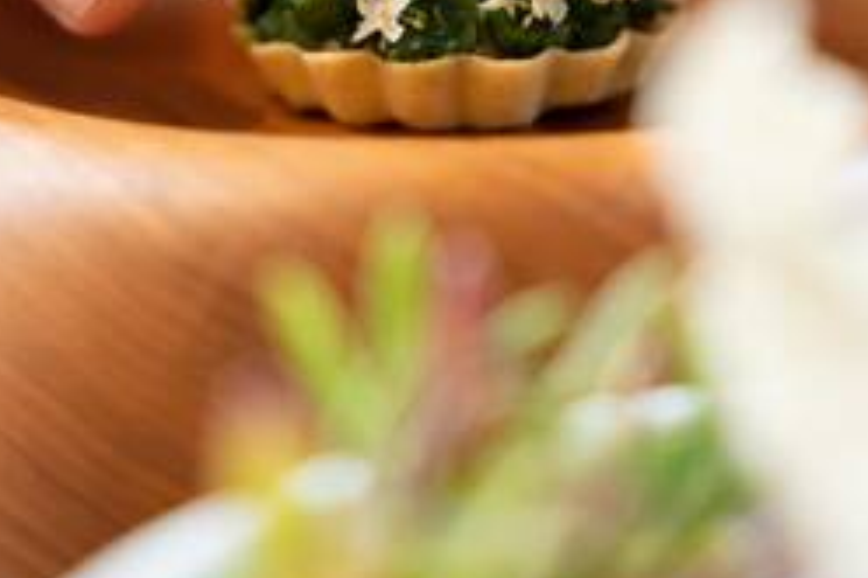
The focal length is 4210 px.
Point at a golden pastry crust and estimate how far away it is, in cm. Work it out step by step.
Position in the image: (453, 82)
Edges: (267, 85), (638, 75)
Apparent size = √((638 - 267)² + (85 - 75)²) = 371 px
Physical size ≈ 3.5 cm
Depth = focal length · physical size / apparent size = 4210 · 3.5 / 371 = 39.7 cm
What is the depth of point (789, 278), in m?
0.264
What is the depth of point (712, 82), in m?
0.265
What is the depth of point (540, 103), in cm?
40.1
